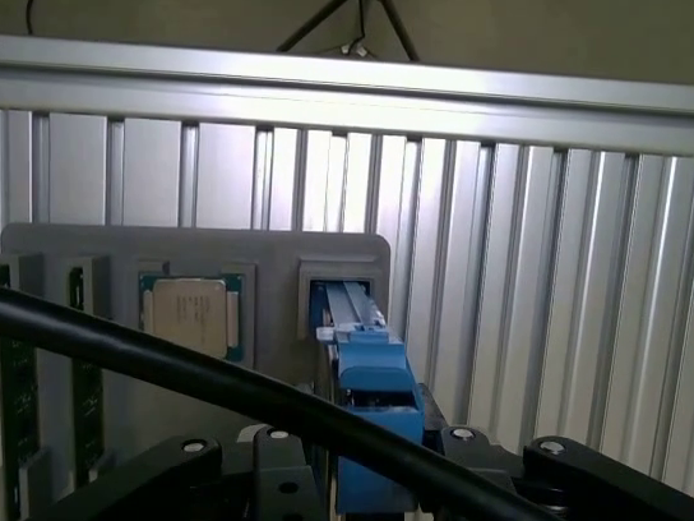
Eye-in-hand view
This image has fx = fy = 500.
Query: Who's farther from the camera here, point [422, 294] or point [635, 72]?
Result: Probably point [635, 72].
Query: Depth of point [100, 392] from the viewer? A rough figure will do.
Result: 10 inches or so.
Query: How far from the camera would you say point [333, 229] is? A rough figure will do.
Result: Somewhere near 11 inches.
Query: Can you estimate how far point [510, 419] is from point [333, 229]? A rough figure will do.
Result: I get 6 inches.
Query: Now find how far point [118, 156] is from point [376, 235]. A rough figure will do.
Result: It comes to 6 inches.
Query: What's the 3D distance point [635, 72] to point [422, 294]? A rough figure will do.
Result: About 45 inches.
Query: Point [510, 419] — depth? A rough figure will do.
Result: It's about 11 inches away.
